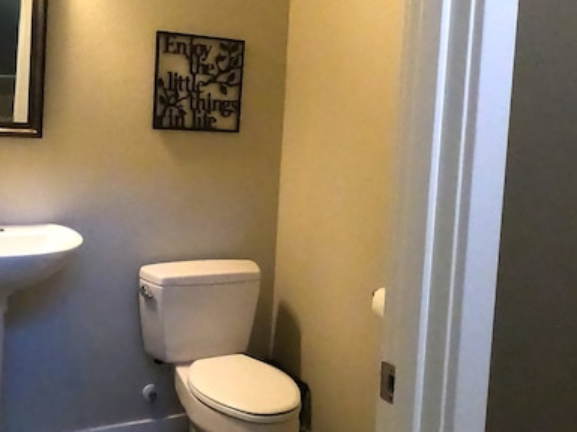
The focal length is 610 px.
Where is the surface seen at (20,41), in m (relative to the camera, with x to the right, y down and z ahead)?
(-0.91, -0.59, 1.97)

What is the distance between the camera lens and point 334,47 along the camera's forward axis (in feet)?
7.51

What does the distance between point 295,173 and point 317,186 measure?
0.56 ft

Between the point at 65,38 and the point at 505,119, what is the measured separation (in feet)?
5.65

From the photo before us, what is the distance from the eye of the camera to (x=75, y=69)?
2091 mm

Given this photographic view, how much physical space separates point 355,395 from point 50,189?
1.29 m

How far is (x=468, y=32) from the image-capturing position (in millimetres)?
753

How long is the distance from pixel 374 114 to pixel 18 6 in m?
1.26

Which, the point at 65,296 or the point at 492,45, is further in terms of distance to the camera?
the point at 65,296

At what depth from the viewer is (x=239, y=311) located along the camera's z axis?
2351 mm

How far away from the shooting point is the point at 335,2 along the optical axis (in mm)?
2267

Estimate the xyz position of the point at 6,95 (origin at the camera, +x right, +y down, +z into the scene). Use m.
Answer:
(-0.95, -0.41, 1.97)

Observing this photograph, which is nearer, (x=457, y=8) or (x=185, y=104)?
(x=457, y=8)

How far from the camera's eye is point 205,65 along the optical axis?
235 centimetres

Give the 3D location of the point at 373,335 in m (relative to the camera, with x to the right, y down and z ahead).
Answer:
(0.28, 0.40, 2.15)

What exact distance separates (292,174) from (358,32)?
0.67m

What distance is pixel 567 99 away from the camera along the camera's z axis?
0.85 m

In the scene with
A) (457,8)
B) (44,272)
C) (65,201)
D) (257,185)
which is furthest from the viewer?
(257,185)

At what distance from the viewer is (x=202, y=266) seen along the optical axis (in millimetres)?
2316

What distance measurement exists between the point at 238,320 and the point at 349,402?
489 mm

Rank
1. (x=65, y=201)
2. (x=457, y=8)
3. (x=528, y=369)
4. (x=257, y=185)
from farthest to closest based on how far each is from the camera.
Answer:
(x=257, y=185), (x=65, y=201), (x=528, y=369), (x=457, y=8)

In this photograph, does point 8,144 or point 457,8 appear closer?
point 457,8

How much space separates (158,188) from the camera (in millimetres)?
2334
